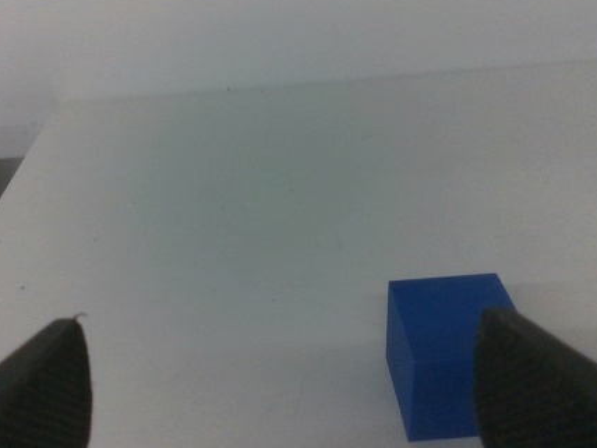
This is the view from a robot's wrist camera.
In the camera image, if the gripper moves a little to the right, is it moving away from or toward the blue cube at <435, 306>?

toward

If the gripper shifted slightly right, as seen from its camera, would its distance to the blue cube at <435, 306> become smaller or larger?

smaller

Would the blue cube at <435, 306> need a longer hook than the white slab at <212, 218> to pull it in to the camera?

no

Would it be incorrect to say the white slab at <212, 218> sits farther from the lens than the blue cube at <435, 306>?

no

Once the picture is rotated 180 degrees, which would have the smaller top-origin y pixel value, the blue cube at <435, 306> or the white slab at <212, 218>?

the blue cube

